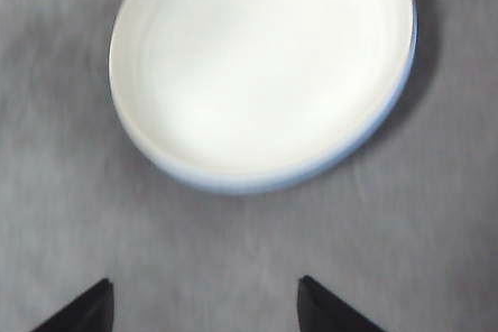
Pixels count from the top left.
| Aim at the white plate at [265, 34] image vertical direction | up |
| depth reading for the white plate at [265, 34] (cm) | 35.8 |
| the white plate at [265, 34] left/right of gripper | right |
